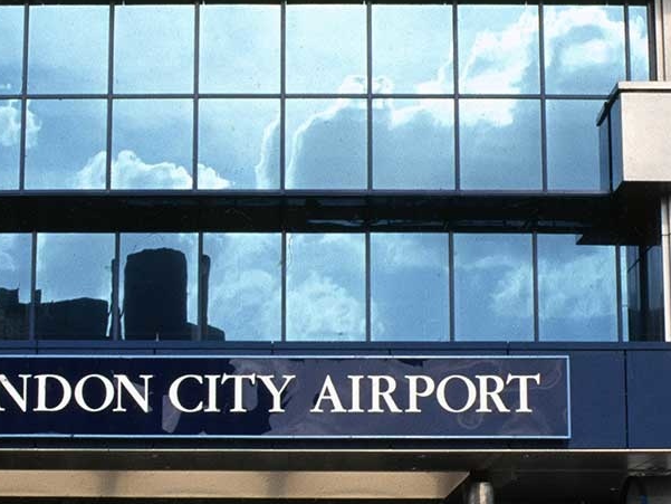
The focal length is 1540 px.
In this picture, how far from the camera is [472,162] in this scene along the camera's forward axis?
23.6m

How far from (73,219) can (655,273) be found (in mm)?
8852

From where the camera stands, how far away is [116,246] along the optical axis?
927 inches

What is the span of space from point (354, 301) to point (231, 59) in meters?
4.16

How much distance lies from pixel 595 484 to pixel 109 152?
8642mm

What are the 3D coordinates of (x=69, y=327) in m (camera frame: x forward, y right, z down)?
(23.20, -4.05, 1.15)

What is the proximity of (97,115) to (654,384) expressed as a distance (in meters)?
10.00

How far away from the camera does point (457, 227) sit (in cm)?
2394

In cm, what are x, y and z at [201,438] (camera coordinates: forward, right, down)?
(1719, -151, 210)

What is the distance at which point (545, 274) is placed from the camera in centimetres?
2388

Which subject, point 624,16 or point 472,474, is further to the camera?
point 624,16

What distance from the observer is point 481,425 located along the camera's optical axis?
1715 cm

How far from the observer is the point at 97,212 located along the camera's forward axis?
23.5 m

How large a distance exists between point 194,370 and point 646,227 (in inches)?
369

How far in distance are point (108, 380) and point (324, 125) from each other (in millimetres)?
7576

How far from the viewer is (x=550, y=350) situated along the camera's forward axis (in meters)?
17.4

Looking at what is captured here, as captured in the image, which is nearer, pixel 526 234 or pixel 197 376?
pixel 197 376

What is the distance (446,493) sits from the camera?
71.8 feet

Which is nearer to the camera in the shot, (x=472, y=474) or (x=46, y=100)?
(x=472, y=474)

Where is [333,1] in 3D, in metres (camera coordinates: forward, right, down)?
(24.33, -0.05, -3.88)

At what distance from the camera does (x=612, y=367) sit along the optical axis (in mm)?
17453
